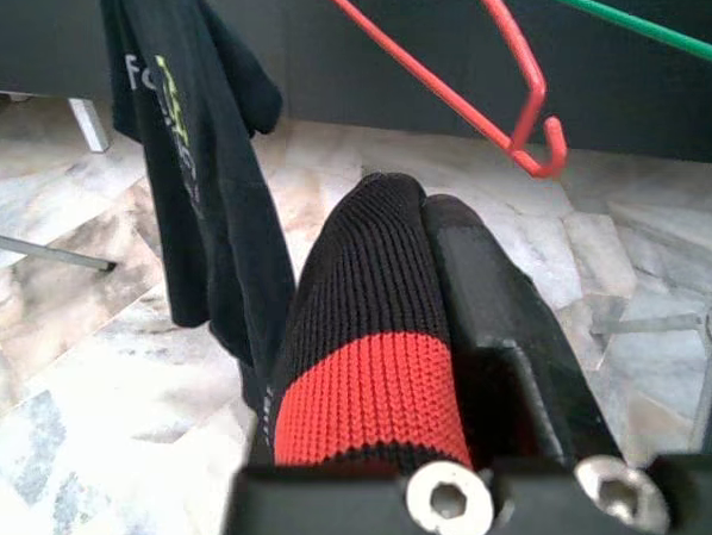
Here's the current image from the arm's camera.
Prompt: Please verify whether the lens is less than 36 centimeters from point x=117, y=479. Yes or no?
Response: No.

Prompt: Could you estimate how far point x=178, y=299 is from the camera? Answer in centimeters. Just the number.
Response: 76.4

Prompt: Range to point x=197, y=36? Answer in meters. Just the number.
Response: 0.303

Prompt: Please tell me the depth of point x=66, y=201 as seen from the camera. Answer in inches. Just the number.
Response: 49.1

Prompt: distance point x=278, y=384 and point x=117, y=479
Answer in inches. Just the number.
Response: 33.3

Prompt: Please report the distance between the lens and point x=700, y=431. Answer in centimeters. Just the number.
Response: 61.1

